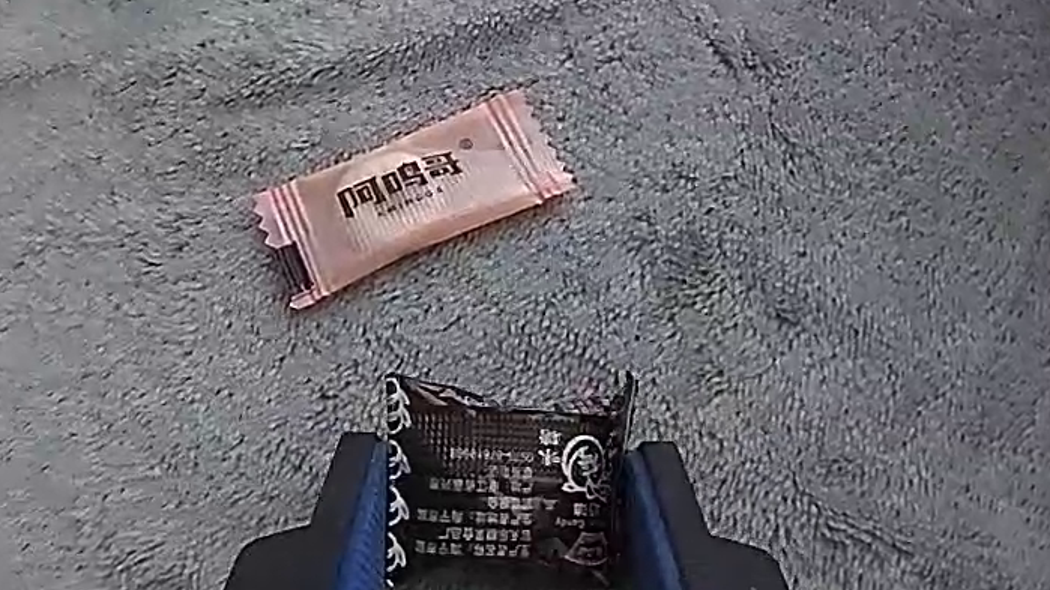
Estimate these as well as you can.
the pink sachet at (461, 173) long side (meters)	0.047
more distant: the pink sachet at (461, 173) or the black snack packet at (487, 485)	pink sachet
